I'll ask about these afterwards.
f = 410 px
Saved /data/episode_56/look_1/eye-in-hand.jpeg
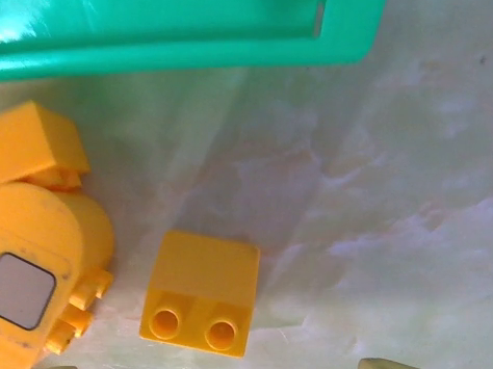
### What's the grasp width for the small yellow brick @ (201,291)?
33 millimetres.

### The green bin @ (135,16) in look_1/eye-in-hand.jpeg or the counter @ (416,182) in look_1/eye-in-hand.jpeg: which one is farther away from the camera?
The counter.

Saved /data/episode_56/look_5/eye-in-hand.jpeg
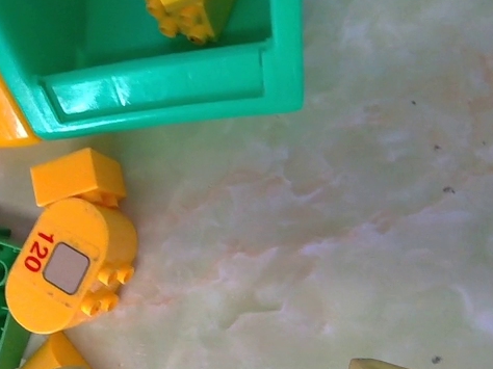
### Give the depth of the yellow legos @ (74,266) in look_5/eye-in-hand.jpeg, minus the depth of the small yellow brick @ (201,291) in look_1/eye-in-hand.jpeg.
52 millimetres.

